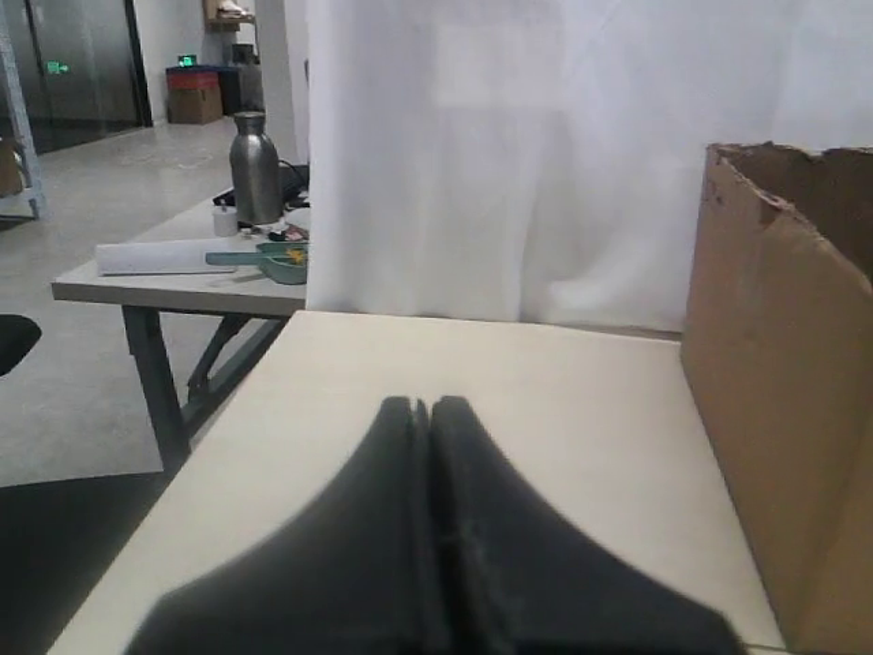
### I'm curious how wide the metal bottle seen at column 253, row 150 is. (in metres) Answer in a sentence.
The width of the metal bottle seen at column 253, row 150 is 0.064 metres.

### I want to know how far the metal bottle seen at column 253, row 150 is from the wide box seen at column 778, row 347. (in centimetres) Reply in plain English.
Straight-line distance, the metal bottle seen at column 253, row 150 to the wide box seen at column 778, row 347: 75.0 centimetres.

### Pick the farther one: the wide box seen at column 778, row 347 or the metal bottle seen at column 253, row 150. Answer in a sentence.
Between the wide box seen at column 778, row 347 and the metal bottle seen at column 253, row 150, the object deeper in the scene is the metal bottle.

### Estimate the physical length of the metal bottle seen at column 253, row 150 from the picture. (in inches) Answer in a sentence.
The estimated length of the metal bottle seen at column 253, row 150 is 6.0 inches.

